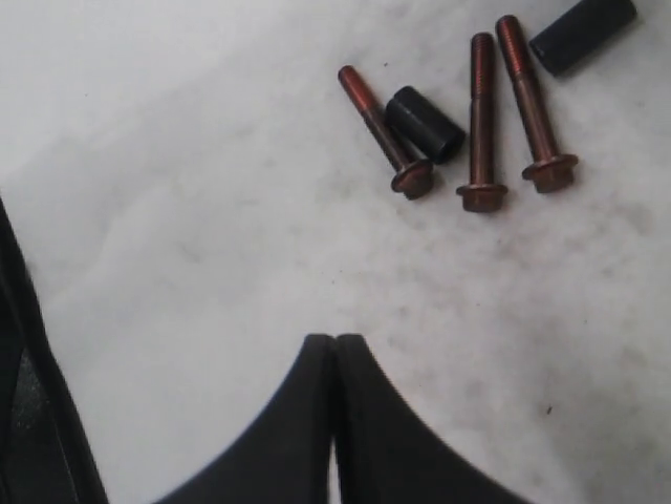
the short black sleeve width, estimated - 17mm.
longest extent of the short black sleeve - 36mm.
nearer of the short black sleeve and the white bench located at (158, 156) - The short black sleeve.
